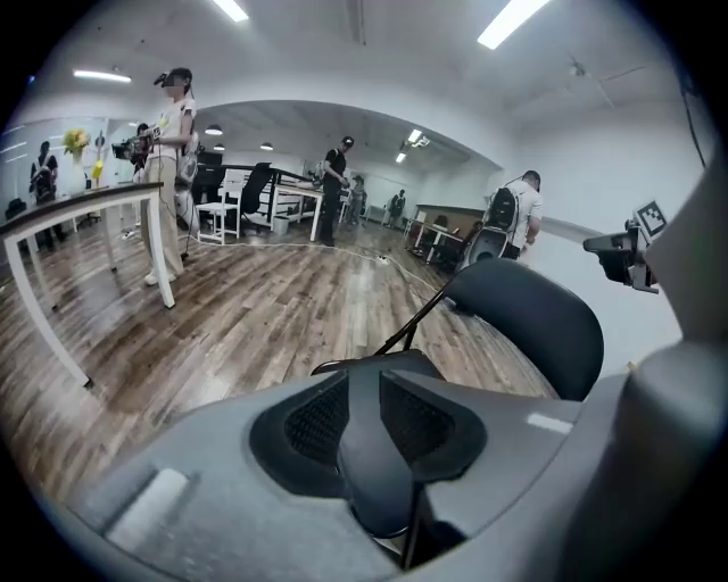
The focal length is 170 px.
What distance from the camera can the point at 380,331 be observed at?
1226 millimetres

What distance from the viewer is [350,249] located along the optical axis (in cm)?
281.8

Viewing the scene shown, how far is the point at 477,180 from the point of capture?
3017mm

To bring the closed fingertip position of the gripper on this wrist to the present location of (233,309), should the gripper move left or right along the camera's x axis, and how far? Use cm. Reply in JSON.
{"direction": "left", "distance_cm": 86.6}

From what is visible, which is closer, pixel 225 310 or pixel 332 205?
pixel 225 310

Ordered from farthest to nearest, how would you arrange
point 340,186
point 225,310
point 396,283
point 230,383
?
point 340,186 → point 396,283 → point 225,310 → point 230,383

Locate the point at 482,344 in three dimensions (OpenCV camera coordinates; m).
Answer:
(1.149, 0.554, 1.417)

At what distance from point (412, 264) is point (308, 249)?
1883 millimetres

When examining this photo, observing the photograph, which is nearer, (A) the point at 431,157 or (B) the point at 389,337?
(B) the point at 389,337

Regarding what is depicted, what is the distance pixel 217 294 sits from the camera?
102.8 centimetres

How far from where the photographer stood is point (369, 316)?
1.354 metres

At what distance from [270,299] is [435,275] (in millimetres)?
2651

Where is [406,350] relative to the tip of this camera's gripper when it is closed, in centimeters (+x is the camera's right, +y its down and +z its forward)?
(13.9, 16.3, 45.0)

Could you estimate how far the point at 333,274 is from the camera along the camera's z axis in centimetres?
183.0

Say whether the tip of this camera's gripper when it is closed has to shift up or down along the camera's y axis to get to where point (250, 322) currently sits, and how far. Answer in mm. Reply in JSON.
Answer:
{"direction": "down", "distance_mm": 160}

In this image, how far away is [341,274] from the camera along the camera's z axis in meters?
1.886

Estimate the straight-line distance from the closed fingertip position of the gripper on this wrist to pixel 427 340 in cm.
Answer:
131.6

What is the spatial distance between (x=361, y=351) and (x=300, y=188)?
8.594 ft

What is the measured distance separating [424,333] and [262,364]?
3.859 ft

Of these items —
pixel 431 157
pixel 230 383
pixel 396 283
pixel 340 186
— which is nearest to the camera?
pixel 230 383

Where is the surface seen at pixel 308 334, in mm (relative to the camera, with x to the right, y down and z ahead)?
(-339, 289, 1006)

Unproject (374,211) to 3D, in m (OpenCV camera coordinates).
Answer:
(0.379, -2.648, 5.660)

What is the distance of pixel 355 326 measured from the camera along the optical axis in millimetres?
1197

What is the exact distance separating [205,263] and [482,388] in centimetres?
255.3

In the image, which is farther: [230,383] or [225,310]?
[225,310]

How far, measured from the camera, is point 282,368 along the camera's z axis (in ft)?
2.467

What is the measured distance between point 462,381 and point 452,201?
461.0 cm
